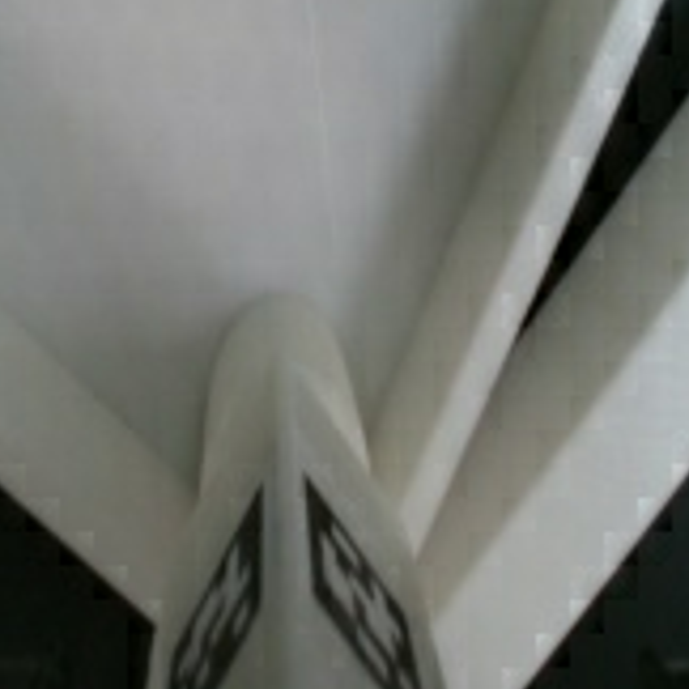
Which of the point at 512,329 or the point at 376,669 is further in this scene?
the point at 512,329

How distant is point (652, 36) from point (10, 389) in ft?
0.474

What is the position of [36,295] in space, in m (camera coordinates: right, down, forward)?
(-0.068, -0.006, 0.146)

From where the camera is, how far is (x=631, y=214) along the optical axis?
15.5 centimetres

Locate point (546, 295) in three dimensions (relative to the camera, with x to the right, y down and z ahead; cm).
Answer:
(4.8, -0.7, 16.3)

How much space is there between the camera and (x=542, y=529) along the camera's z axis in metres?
0.139

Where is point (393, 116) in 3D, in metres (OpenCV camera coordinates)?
(0.011, -0.028, 0.149)

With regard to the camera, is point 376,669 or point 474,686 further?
point 474,686

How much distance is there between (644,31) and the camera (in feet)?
0.416

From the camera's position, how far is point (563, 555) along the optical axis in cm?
14.1

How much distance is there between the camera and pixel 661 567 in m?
0.180

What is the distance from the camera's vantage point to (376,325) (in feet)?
0.516

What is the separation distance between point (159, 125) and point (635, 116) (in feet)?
0.349

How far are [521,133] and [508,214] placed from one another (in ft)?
0.042

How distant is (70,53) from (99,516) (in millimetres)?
55

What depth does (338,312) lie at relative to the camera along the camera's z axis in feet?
0.511

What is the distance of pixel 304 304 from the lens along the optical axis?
15.3 centimetres

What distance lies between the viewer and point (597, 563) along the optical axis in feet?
0.467

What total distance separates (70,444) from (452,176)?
8.9 cm

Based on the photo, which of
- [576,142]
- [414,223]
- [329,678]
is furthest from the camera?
[414,223]

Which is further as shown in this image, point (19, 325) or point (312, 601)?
point (19, 325)

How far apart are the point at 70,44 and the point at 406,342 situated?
0.083 metres

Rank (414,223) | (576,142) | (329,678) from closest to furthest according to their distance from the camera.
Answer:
(329,678) < (576,142) < (414,223)
